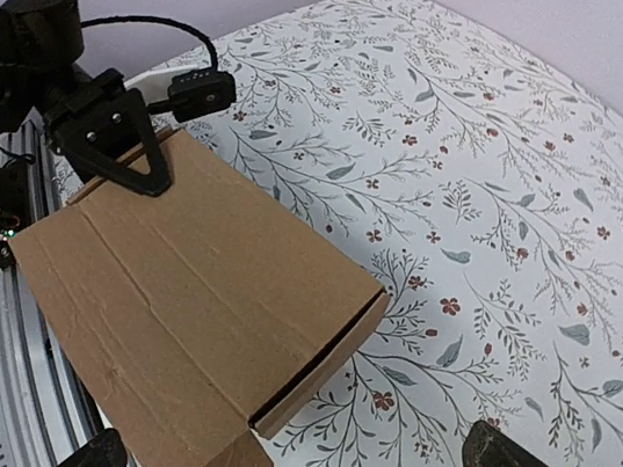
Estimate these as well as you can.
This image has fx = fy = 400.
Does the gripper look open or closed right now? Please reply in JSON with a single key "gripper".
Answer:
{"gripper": "open"}
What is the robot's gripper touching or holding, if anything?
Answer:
A brown cardboard box
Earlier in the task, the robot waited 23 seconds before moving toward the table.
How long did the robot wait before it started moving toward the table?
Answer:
23 seconds
Which one is closer up, the surface at <566, 373> or the box at <183, 309>?
Answer:
box at <183, 309>
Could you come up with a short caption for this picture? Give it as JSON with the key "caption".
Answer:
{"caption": "A black robot gripper at a brown cardboard box on a floral-patterned surface"}
